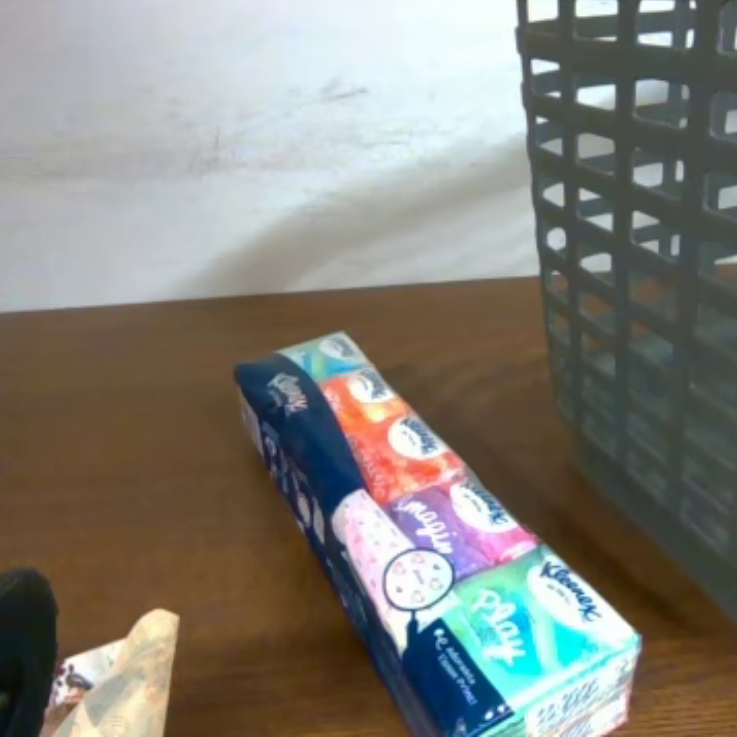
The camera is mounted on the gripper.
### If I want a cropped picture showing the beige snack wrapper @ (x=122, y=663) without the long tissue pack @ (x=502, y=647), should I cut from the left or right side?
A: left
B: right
B

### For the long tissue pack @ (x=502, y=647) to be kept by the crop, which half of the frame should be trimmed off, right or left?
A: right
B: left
B

